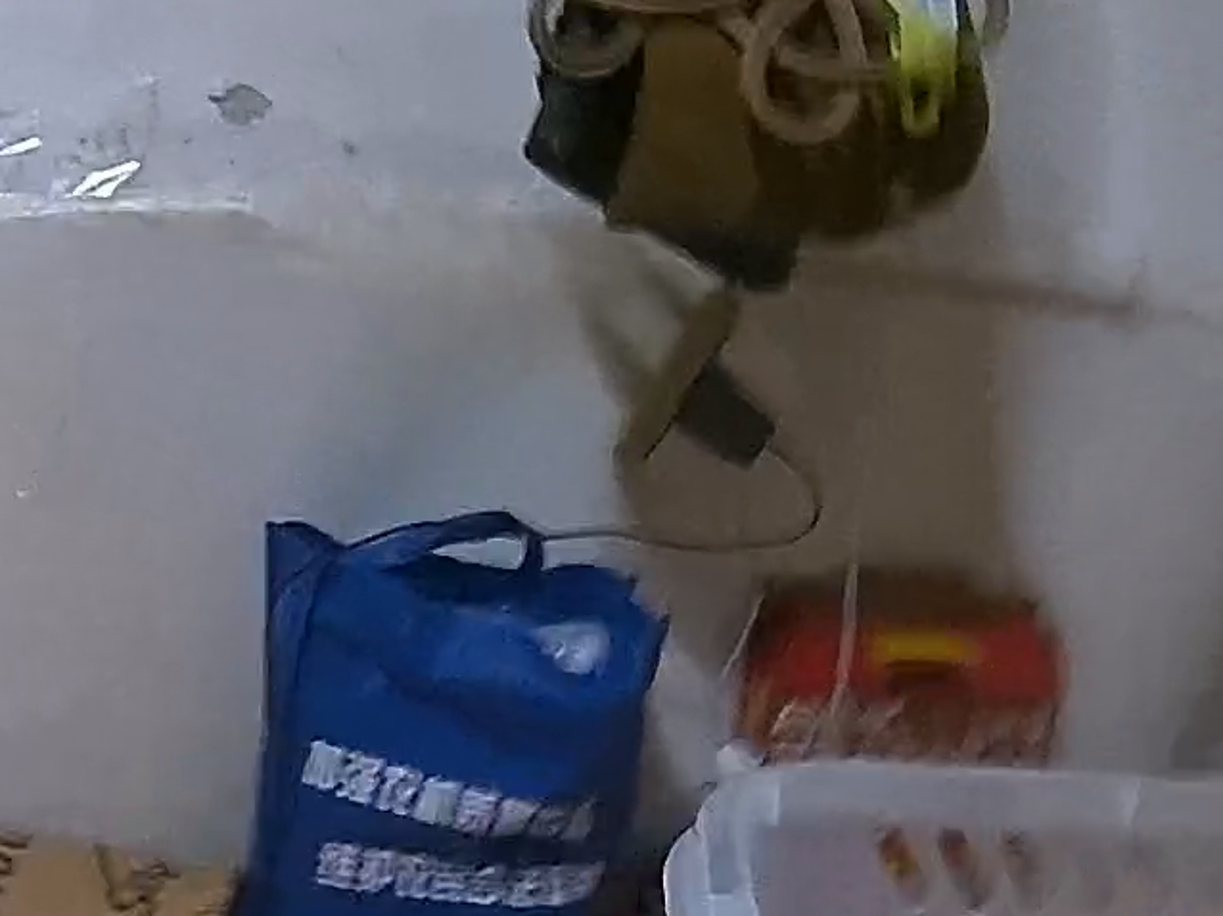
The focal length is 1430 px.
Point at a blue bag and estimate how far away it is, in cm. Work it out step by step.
Pixel: (457, 711)
Opposite edges: (260, 771), (631, 806)
Span in the image = √((631 − 260)² + (806 − 771)²) = 373 px
True span ≈ 24.4 cm
Depth = focal length × true span ÷ span in the image = 1430 × 24.4 ÷ 373 = 93.5 cm
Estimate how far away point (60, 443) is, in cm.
91.4
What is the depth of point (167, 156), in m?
0.881
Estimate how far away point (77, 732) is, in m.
0.975
